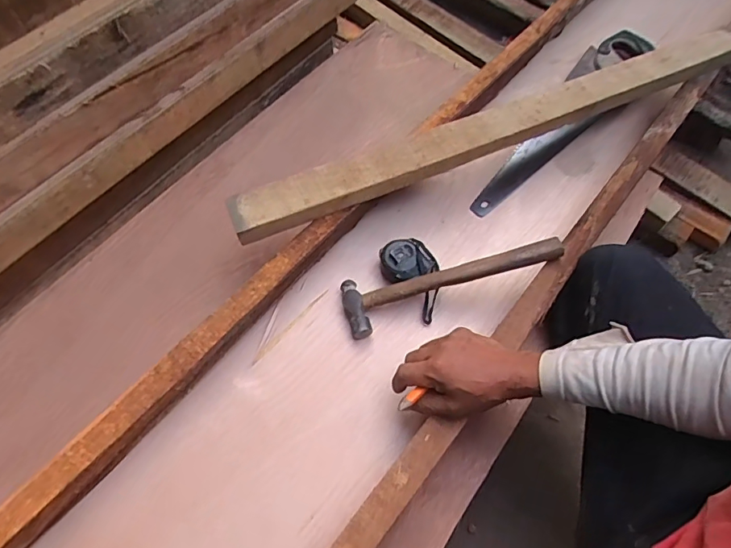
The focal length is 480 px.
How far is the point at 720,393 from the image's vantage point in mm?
405

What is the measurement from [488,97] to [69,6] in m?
0.60

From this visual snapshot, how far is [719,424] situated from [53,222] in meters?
0.80

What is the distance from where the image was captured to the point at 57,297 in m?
0.68

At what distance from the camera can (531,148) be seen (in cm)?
77.3

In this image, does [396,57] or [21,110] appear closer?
[21,110]

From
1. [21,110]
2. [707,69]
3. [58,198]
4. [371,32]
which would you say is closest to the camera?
[21,110]

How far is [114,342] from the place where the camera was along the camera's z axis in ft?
2.19

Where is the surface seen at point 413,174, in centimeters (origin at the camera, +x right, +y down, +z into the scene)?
(6.6, -13.4, 64.6)

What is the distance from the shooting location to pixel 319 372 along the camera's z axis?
2.021 feet

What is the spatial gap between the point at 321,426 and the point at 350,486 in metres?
0.08

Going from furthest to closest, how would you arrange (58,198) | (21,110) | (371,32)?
(371,32) > (58,198) > (21,110)

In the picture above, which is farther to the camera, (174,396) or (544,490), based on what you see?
(544,490)

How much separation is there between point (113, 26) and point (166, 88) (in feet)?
0.37

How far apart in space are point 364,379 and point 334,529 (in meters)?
0.17

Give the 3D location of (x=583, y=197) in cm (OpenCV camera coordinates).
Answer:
(34.1, -12.0, 73.9)

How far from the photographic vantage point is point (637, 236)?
831mm

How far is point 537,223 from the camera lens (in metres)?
0.71

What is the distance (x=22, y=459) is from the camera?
0.60 metres

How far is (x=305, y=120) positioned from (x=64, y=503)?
24.87 inches

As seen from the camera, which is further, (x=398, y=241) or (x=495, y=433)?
(x=398, y=241)

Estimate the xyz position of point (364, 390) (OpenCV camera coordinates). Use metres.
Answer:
(0.000, 0.147, 0.608)

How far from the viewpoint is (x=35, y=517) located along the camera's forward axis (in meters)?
0.49
